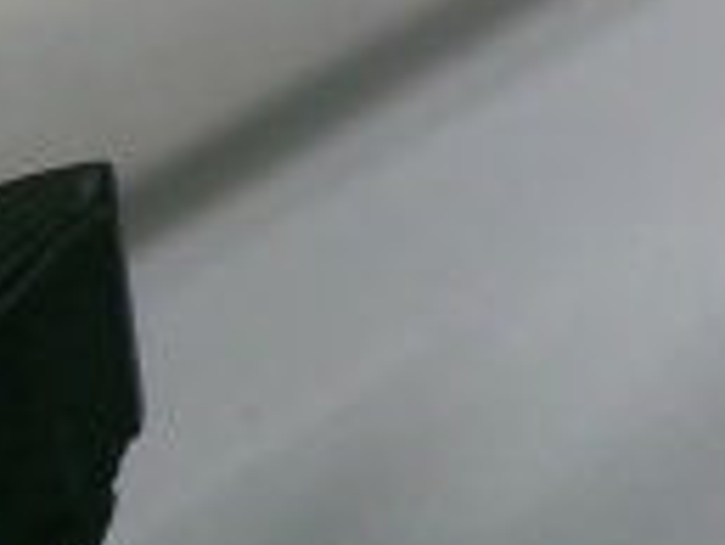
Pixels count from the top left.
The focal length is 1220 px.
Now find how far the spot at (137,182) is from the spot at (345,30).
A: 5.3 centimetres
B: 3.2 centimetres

B

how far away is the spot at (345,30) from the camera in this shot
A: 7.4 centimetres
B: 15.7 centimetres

B

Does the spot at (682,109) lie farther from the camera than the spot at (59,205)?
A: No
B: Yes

B

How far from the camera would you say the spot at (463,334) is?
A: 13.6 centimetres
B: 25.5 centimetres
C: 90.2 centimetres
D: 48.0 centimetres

A

